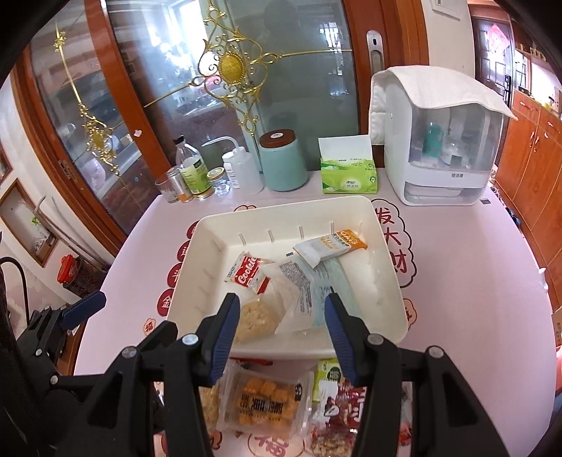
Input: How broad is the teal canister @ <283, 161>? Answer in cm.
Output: It's about 9.9 centimetres across.
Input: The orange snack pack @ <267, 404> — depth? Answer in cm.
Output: About 20.0 centimetres from the camera.
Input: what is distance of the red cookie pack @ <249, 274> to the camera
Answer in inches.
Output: 14.5 inches.
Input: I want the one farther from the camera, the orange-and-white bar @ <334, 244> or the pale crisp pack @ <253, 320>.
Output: It's the orange-and-white bar.
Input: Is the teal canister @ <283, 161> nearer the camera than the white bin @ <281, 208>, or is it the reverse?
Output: The white bin is closer to the camera.
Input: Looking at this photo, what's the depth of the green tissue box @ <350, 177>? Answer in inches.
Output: I'd say 17.2 inches.
